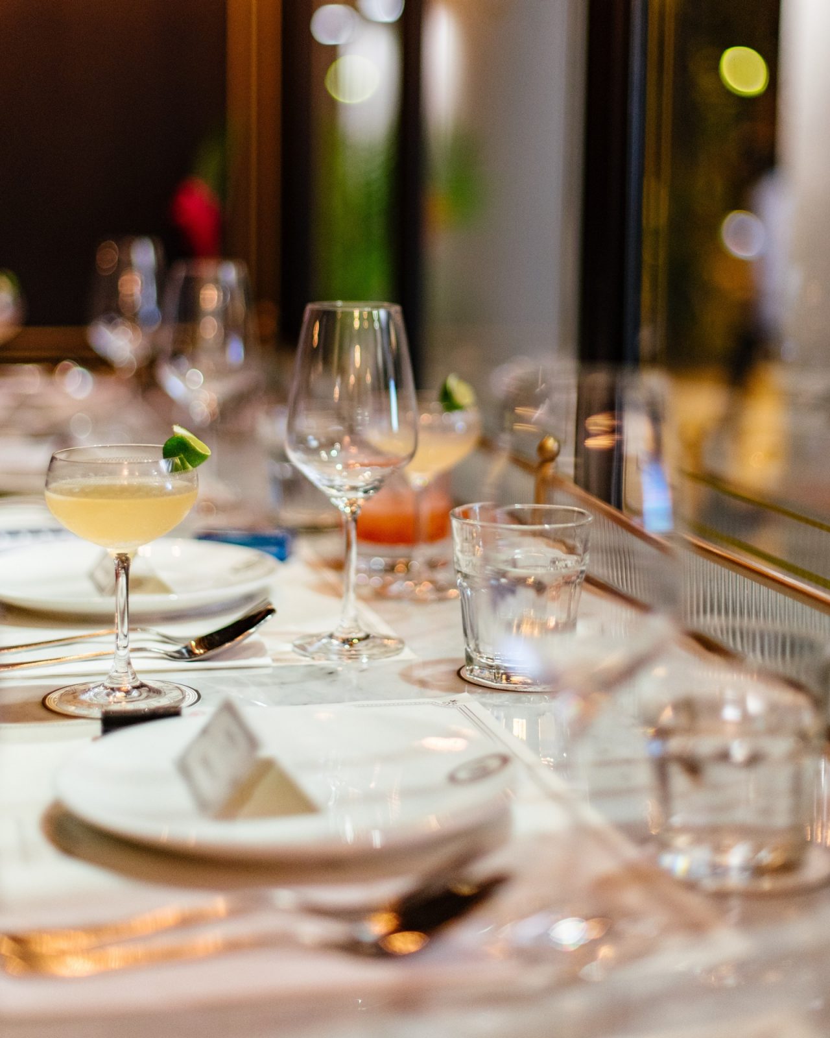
- camera-to-white dinner plate seen at (330,767) distance (cm): 95
- sensor-to-pixel (698,721) distance (cm): 91
- camera-to-stemmed wine glass seen at (351,436) distance (cm): 127
